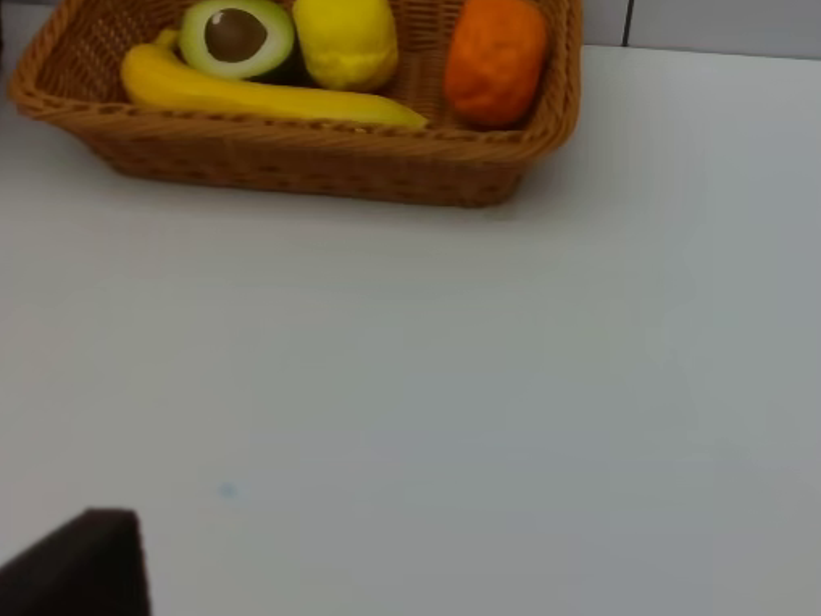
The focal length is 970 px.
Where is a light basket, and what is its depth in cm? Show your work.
Location: (299, 166)
Edge pixels: (27, 45), (579, 89)
Size in pixels = sqrt((579 - 27)^2 + (89 - 45)^2) = 554 px
True size: about 29.5 cm
Distance from the camera = focal length * true size / size in pixels = 970 * 29.5 / 554 = 51.7 cm
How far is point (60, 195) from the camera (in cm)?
55.2
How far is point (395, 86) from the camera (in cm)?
60.8
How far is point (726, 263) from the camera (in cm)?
53.8
